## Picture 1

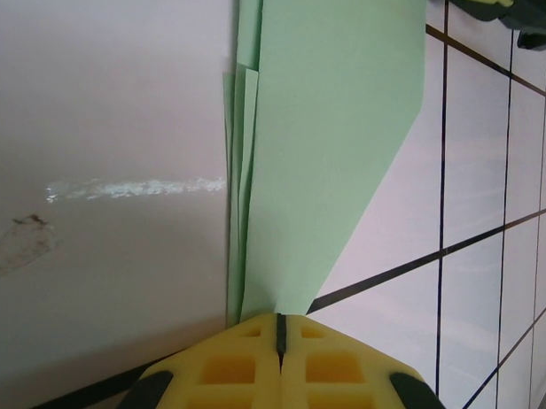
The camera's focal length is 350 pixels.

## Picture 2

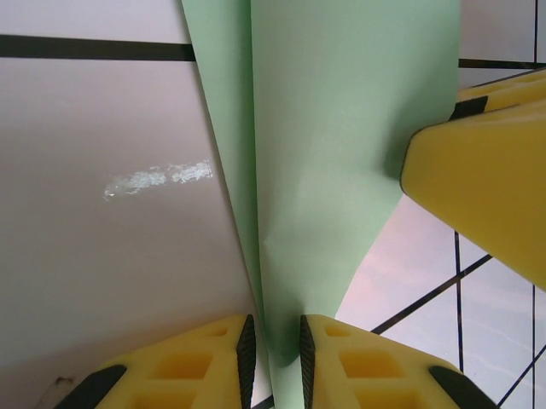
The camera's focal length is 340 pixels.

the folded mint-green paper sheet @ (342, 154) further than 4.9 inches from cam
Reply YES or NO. NO.
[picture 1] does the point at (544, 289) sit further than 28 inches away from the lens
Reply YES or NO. NO.
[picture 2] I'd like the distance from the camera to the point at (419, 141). It's 3.1 inches away.
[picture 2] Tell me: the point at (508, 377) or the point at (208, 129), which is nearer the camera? The point at (208, 129) is nearer the lens.
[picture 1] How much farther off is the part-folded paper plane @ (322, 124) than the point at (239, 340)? I'd say 1.2 inches.
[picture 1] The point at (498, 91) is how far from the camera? The depth is 8.3 inches.
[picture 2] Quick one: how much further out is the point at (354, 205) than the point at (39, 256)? By about 1.3 inches.
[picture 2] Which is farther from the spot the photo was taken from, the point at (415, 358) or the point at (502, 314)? The point at (502, 314) is the farther one.
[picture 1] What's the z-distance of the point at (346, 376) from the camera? Somewhere near 2.8 inches.
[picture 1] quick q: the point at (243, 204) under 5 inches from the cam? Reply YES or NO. YES.
